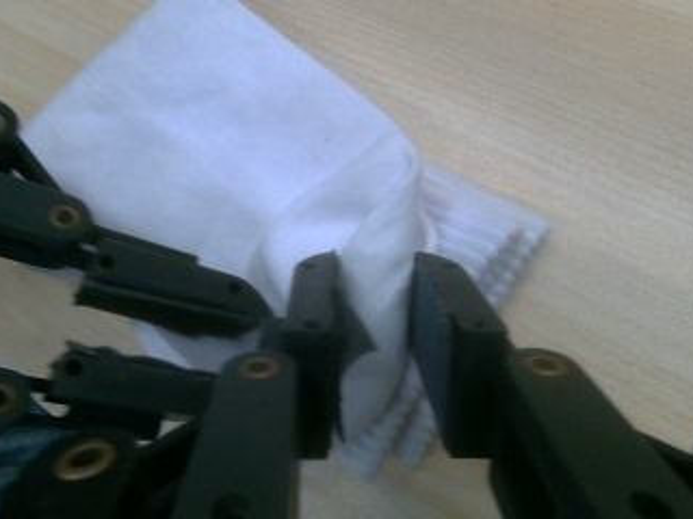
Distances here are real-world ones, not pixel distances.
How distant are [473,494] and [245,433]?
0.287 feet

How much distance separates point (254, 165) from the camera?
133 mm

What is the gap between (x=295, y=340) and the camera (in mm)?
73

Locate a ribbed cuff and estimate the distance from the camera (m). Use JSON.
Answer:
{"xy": [481, 230], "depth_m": 0.122}

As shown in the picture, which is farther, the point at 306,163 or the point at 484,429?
the point at 306,163

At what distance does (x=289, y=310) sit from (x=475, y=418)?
34 millimetres

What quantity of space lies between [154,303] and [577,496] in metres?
0.085

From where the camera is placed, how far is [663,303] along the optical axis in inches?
4.44

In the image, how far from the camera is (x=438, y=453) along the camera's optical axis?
4.78 inches

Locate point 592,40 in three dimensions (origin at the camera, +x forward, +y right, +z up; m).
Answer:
(0.120, 0.062, 0.056)

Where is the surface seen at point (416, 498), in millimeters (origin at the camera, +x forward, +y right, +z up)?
(122, 18, -62)

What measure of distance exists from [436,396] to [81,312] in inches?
4.82

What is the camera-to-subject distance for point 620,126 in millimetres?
117

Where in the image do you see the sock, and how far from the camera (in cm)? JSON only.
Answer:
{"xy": [232, 141], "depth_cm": 13.6}

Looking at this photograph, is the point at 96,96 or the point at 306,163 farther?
the point at 96,96

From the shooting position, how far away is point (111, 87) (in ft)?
0.481

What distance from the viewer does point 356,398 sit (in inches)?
3.71

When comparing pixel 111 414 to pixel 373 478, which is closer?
pixel 111 414

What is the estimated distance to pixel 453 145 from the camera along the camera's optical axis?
12.6cm
